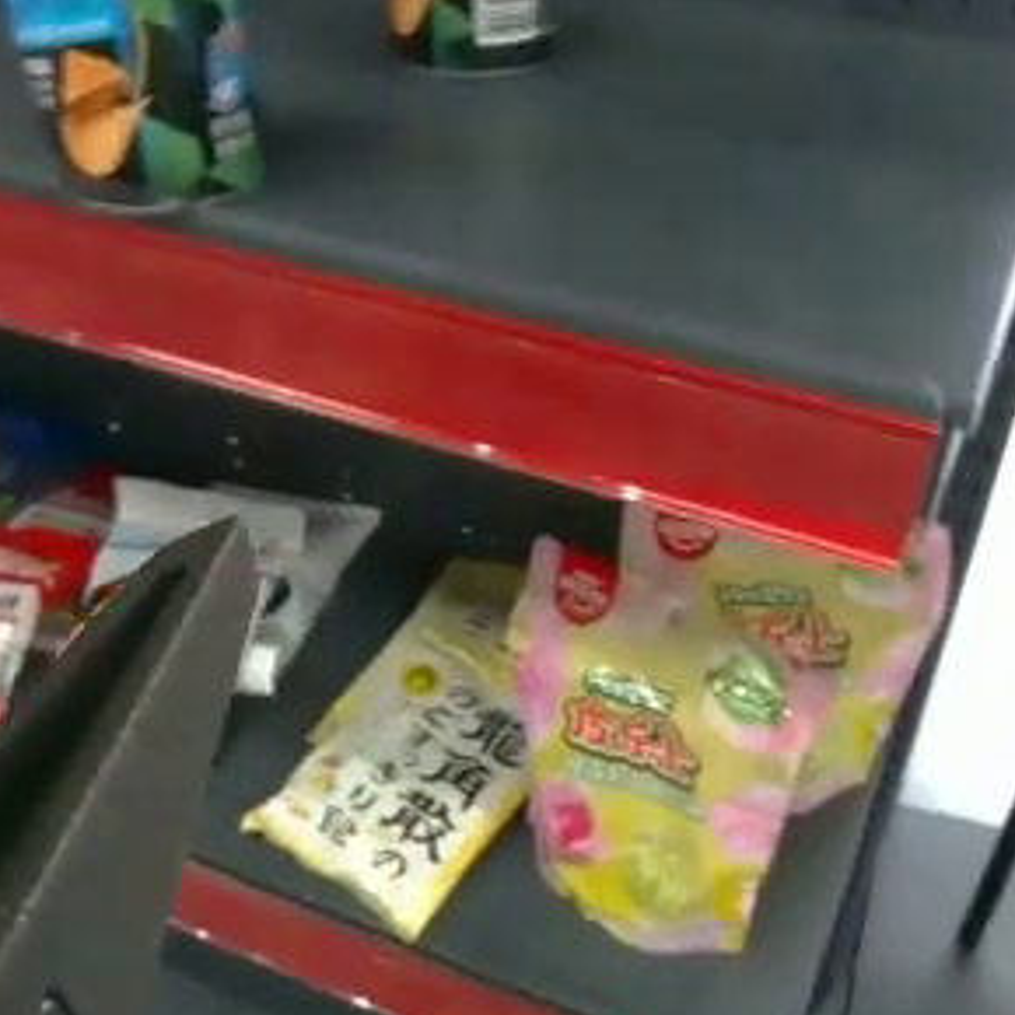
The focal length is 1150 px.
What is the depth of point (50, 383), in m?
0.912
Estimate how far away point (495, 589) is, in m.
0.803
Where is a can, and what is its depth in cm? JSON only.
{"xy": [474, 26], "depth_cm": 42.8}
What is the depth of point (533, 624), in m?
0.593
